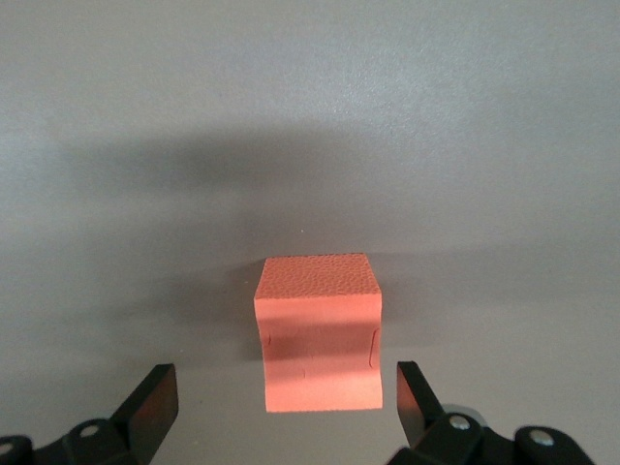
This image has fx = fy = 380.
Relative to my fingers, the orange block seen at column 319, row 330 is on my right.
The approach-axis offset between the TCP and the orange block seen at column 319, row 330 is 0.7 in.
